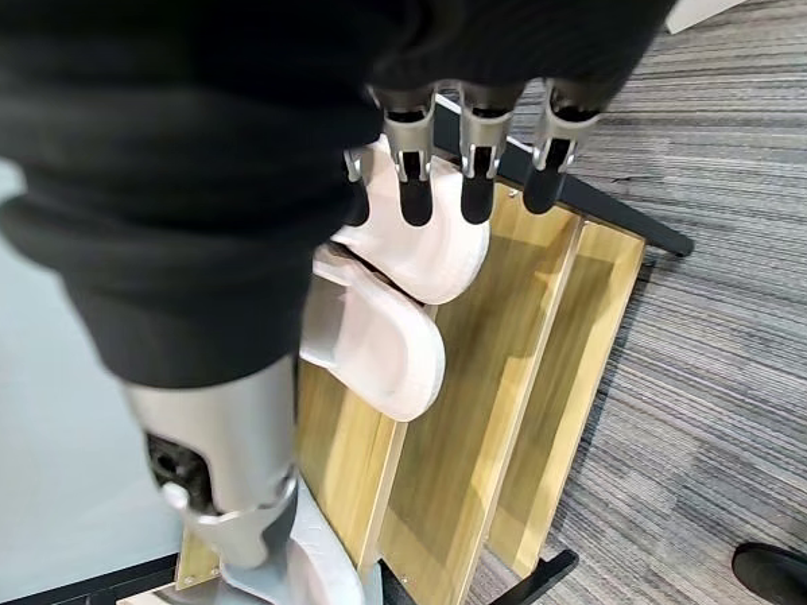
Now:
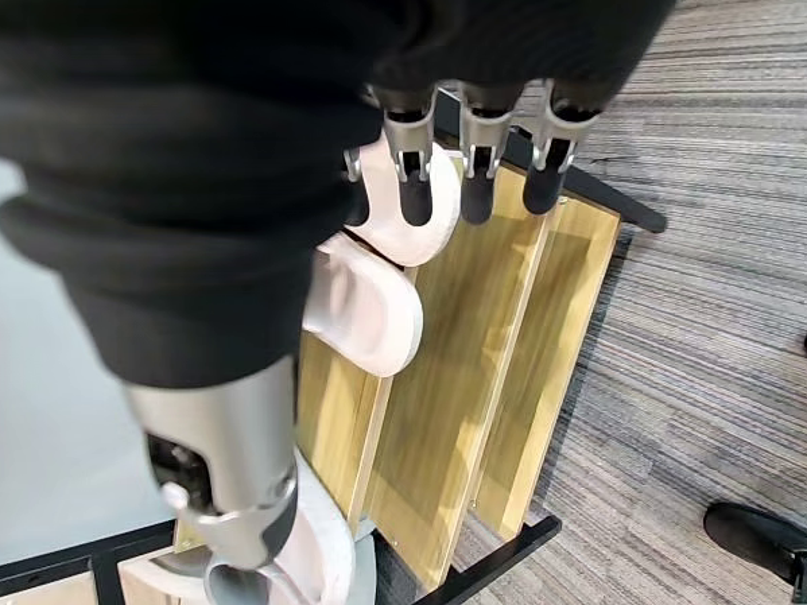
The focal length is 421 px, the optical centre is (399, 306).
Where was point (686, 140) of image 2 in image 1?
[714, 161]
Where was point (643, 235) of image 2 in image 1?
[667, 257]
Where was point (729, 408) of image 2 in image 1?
[760, 443]
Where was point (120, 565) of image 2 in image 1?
[120, 600]
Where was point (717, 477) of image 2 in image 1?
[746, 516]
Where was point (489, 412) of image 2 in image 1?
[507, 447]
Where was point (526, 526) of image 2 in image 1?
[542, 561]
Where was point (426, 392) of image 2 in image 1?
[440, 423]
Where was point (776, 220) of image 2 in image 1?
out of view
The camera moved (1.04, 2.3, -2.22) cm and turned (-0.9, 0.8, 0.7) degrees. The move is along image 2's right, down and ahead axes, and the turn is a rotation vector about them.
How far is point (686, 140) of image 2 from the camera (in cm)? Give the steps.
In image 1: (714, 161)
Lens distortion: small
Without the rotation = (714, 161) rotated by (0.9, -0.8, -0.7) degrees = (705, 151)
Parallax in x = 705 - 686 = 19 px
Pixels from centre = 705 - 399 = 306 px
Depth = (focal length * move right - pixels from centre * move ahead) / parallax = (421 * 1.04 - 306 * (-2.22)) / 19 = (437.84 - (-679.32)) / 19 = 1117.16 / 19 = 58.8 cm
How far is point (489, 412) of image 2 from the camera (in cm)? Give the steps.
In image 1: (507, 447)
Lens distortion: small
Without the rotation = (507, 447) rotated by (0.9, -0.8, -0.7) degrees = (502, 438)
Parallax in y = 438 - 412 = 26 px
Pixels from centre = 438 - 306 = 132 px
Depth = (focal length * move down - pixels from centre * move ahead) / parallax = (421 * 2.3 - 132 * (-2.22)) / 26 = (968.3 - (-293.04)) / 26 = 1261.34 / 26 = 48.5 cm
